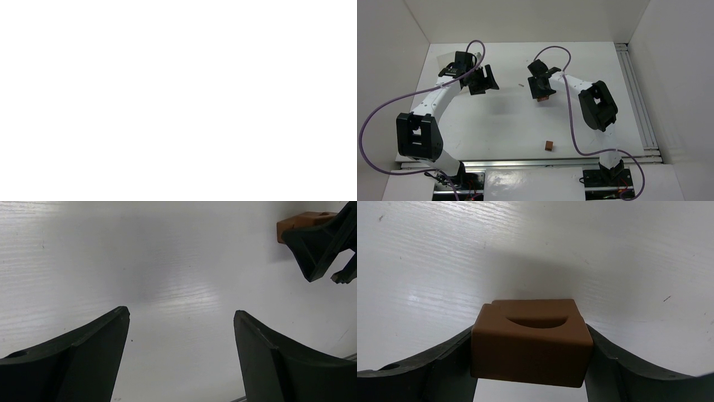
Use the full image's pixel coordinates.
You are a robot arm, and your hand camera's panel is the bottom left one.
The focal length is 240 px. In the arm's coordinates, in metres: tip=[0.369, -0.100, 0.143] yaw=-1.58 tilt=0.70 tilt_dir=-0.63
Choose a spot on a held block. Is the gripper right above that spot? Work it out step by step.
Held block: pixel (300, 225)
Where the gripper would land: (132, 267)
Error right in the picture ≈ 0.207 m
Error up in the picture ≈ 0.042 m
Picture right, in the arm's axes = (cos(yaw), sin(yaw)) = (cos(-1.58), sin(-1.58)) = (-0.009, -1.000)
Picture up, in the arm's axes = (-sin(yaw), cos(yaw)) = (1.000, -0.009)
Move = error right × picture right + error up × picture up = 0.207 × (-0.009, -1.000) + 0.042 × (1.000, -0.009) = (0.040, -0.207) m
Target = tip + move = (0.369, -0.100) + (0.040, -0.207) = (0.409, -0.307) m
Distance to move = √(0.040² + (-0.207)²) = 0.211 m
Lined up (within 0.02 m)? 0.211 ≥ 0.02, so no
